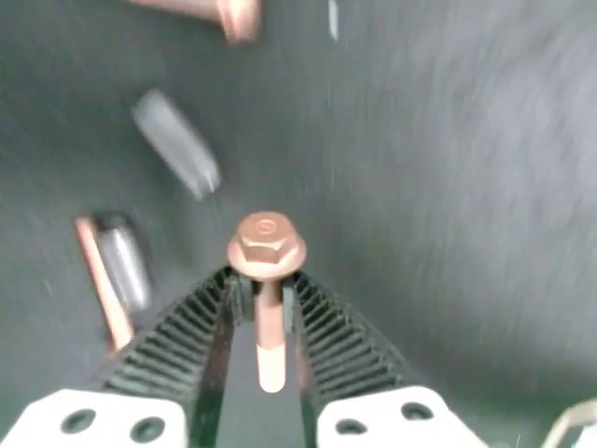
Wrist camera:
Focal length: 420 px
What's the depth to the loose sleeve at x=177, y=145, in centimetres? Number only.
18
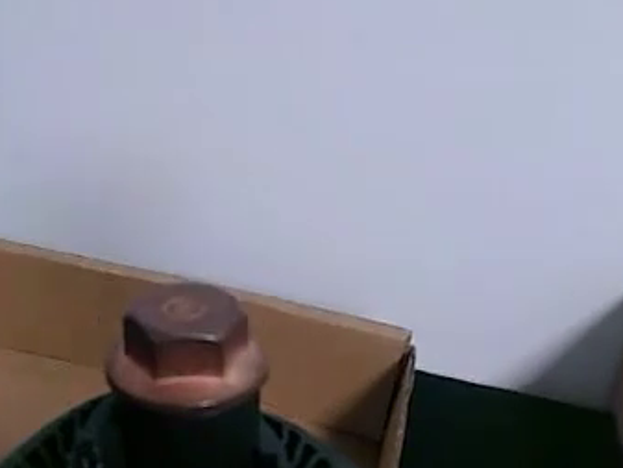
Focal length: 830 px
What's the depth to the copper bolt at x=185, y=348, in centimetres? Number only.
10
